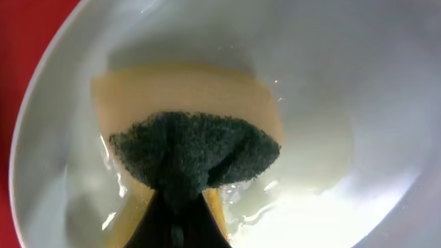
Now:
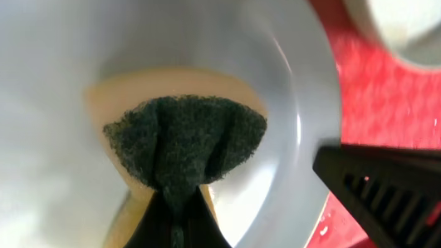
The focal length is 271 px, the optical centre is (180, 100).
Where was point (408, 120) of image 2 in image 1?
out of view
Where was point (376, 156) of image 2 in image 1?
moved
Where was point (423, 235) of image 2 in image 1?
out of view
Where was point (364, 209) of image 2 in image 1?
out of view
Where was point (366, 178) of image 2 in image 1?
out of view
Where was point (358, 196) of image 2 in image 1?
out of view
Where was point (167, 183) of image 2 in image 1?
on the gripper
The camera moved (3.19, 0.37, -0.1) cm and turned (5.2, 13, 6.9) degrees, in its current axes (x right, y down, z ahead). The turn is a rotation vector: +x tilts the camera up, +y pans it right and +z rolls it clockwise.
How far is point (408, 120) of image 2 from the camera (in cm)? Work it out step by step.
Match in image 1: out of view, so can't triangulate
Estimated depth ≈ 18.6 cm
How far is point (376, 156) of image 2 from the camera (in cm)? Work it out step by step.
Match in image 1: it moved, so can't triangulate
Estimated depth ≈ 11.7 cm
